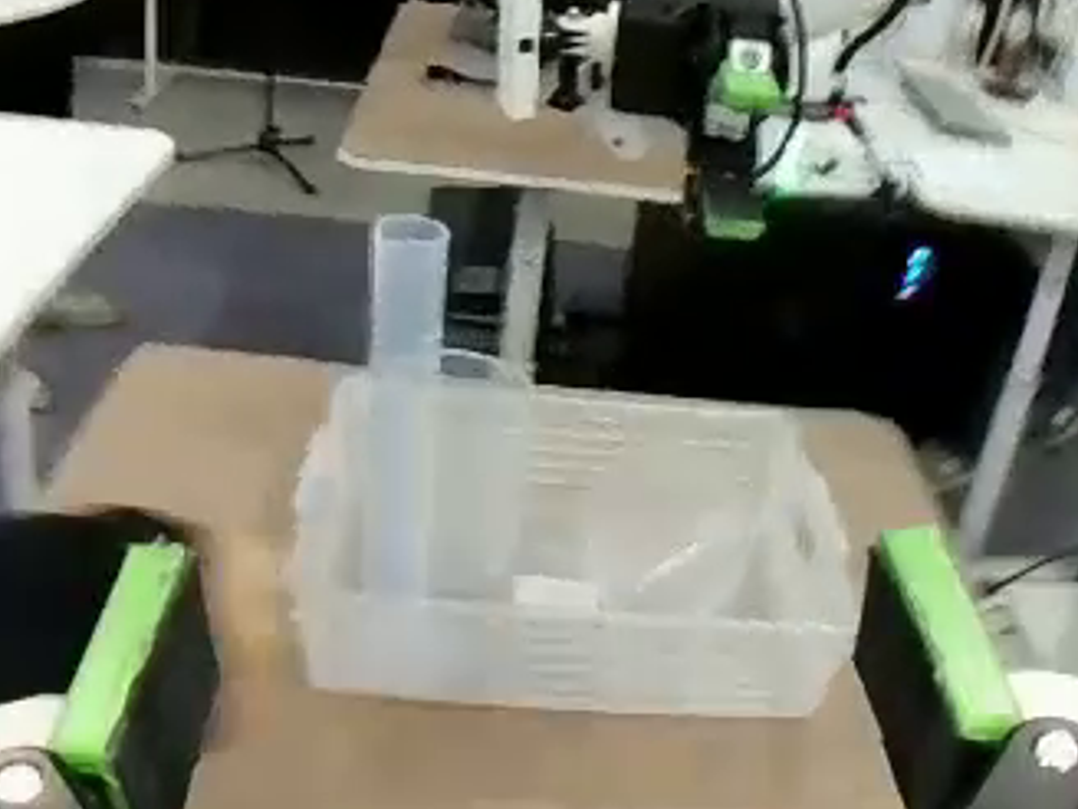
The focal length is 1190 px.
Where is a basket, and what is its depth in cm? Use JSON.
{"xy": [629, 557], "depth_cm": 71.4}
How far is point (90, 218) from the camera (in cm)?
113.7
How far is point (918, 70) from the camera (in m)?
2.518
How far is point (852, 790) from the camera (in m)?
0.537
